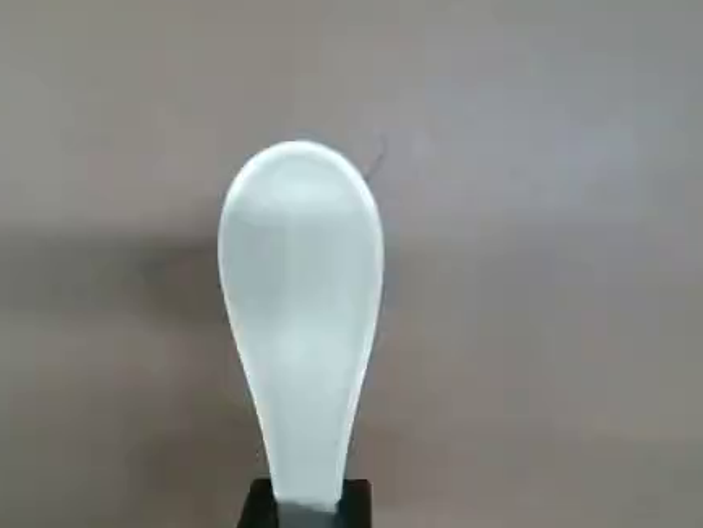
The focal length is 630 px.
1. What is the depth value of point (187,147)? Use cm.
Close to 23.9 centimeters.
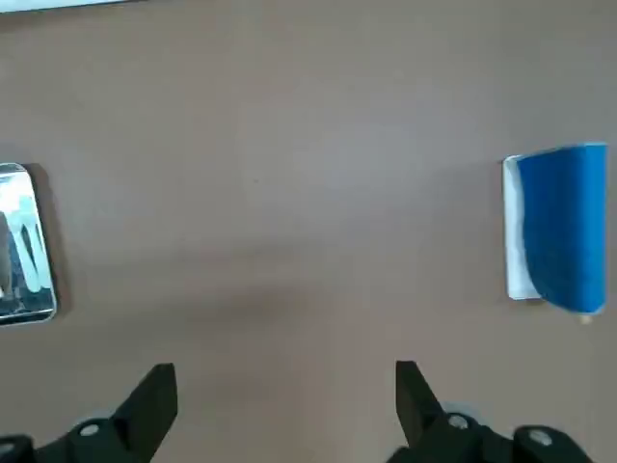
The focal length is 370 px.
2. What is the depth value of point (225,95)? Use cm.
Close to 60.0 centimeters.
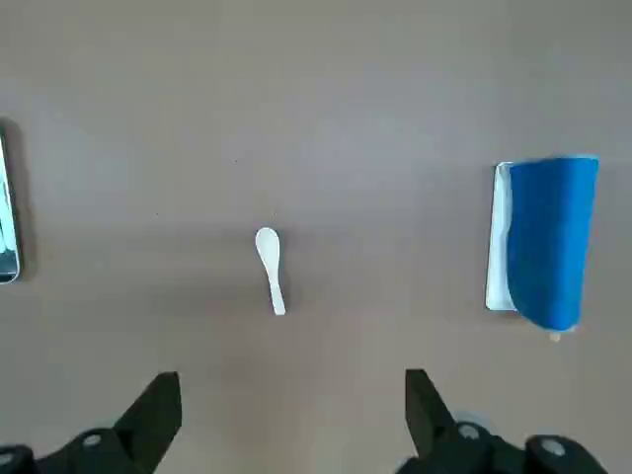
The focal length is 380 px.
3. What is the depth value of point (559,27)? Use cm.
Close to 56.8 centimeters.
